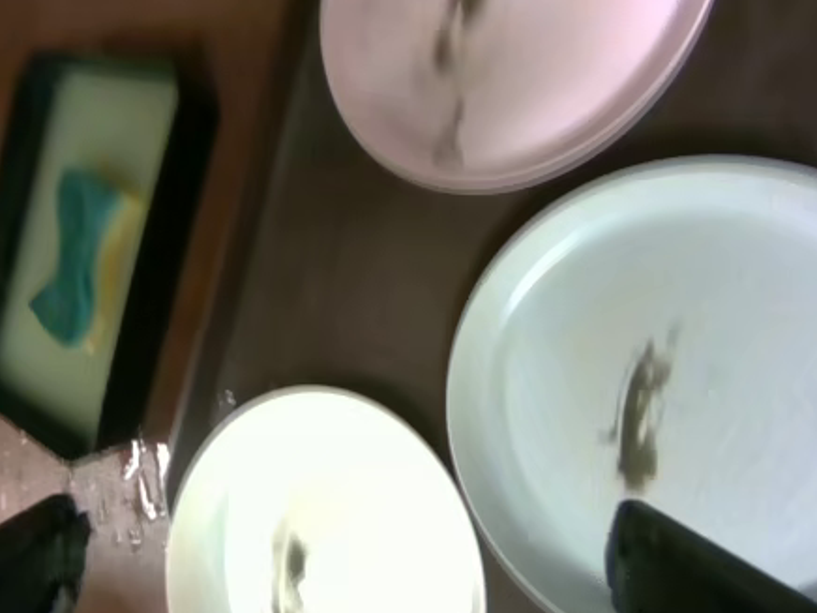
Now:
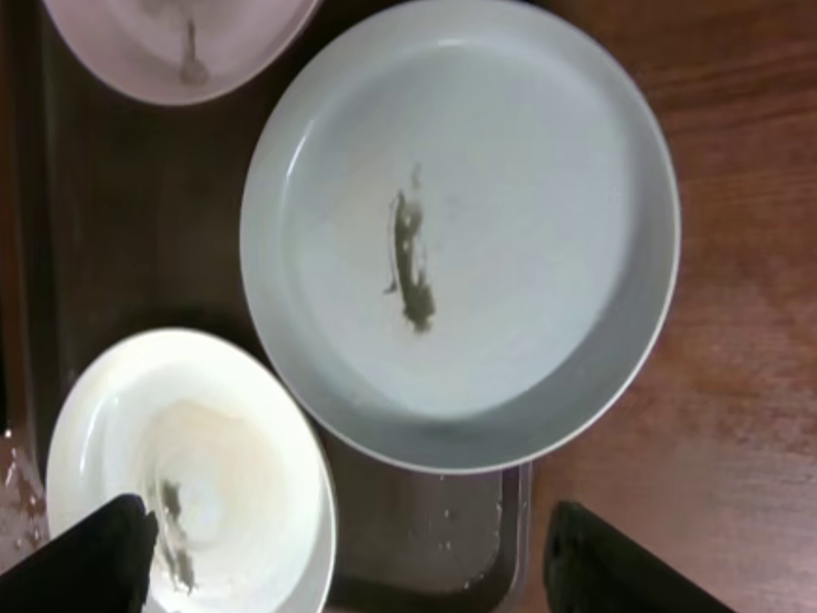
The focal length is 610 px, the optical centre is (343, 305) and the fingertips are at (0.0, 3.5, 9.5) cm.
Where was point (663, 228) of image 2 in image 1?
out of view
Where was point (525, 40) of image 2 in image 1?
out of view
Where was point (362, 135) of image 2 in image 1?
[623, 275]
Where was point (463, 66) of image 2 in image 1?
[767, 241]
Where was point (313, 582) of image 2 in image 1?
out of view
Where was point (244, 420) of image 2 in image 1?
[401, 512]
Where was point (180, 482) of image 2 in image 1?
[311, 550]
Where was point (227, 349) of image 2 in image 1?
[406, 435]
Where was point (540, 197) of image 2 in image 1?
out of view
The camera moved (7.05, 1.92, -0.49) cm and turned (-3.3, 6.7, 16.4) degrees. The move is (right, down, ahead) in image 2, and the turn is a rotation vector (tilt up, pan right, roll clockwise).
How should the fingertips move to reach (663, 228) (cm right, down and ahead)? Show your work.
Match in image 1: out of view, so can't triangulate
Depth by eye ≈ 22.6 cm
Right of the camera ≈ 12.0 cm
Down from the camera ≈ -2.9 cm
Offset = (right, down, depth) - fingertips = (12.0, -2.9, 22.6) - (0.0, 3.5, 9.5) = (12.0, -6.4, 13.1) cm
Is that point where the fingertips would close? no
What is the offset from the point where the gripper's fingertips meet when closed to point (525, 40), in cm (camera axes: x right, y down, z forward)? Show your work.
Match in image 1: out of view, so can't triangulate
Depth by eye ≈ 22.6 cm
Right of the camera = (x - centre x) · depth / focal length = (525 - 343) · 22.6 / 610 = 6.7 cm
Down from the camera = (y - centre y) · depth / focal length = (40 - 305) · 22.6 / 610 = -9.8 cm
Offset = (right, down, depth) - fingertips = (6.7, -9.8, 22.6) - (0.0, 3.5, 9.5) = (6.7, -13.3, 13.1) cm
Is that point where the fingertips would close? no
